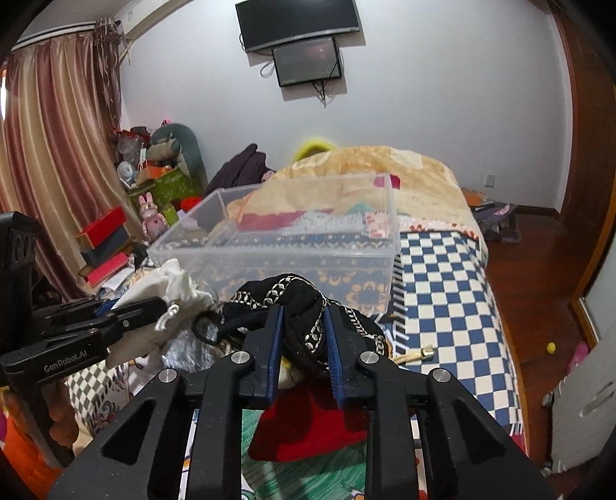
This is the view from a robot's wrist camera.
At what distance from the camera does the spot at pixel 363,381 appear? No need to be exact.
About 3 in.

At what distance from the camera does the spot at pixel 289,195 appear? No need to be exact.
About 13 in.

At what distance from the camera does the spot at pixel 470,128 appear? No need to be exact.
About 44 in.

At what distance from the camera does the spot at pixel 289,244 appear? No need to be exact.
About 13 in.

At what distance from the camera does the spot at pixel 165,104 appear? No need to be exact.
About 56 in.

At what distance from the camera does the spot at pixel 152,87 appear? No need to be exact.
About 52 in.

